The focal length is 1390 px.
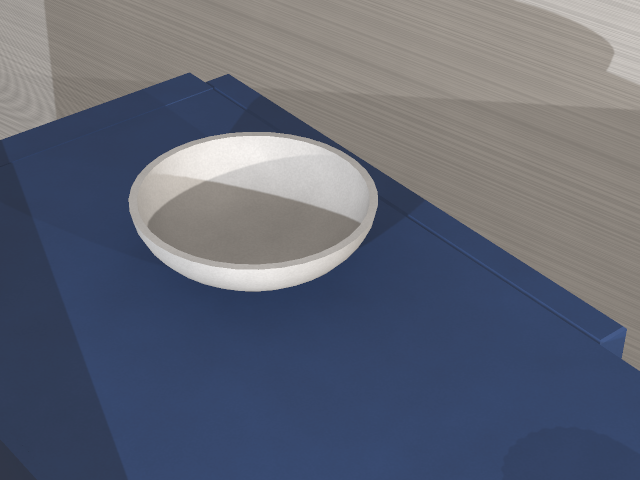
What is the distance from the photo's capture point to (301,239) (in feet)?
1.690

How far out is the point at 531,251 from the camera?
876 mm

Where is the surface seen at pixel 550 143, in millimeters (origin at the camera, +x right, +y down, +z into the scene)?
(137, -57, 828)

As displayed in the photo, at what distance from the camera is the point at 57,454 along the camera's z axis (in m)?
0.427

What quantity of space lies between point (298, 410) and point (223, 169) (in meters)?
0.126

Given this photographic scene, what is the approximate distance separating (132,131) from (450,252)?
15.2 cm

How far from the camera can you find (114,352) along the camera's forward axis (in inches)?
18.38

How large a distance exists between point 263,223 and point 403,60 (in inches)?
14.68

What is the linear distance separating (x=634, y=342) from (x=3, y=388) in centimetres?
50.1

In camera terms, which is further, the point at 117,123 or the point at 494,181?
the point at 494,181

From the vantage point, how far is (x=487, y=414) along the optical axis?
0.445 m

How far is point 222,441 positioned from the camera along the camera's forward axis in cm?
43.3

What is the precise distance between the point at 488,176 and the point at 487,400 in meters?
0.434

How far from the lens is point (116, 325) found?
1.570ft

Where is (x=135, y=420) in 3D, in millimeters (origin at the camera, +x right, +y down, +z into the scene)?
(-58, 57, 440)

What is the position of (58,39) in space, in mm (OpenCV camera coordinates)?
(-205, -158, 1094)

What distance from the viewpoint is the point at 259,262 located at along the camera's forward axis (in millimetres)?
503

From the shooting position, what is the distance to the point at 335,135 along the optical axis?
94.3 cm

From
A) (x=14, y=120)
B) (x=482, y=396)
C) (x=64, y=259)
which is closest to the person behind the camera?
(x=482, y=396)

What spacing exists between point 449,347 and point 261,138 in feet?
0.390

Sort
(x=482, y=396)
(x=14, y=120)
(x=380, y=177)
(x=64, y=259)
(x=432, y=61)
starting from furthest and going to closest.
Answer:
1. (x=14, y=120)
2. (x=432, y=61)
3. (x=380, y=177)
4. (x=64, y=259)
5. (x=482, y=396)

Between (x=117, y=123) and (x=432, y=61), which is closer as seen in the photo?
(x=117, y=123)

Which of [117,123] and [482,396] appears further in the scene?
[117,123]
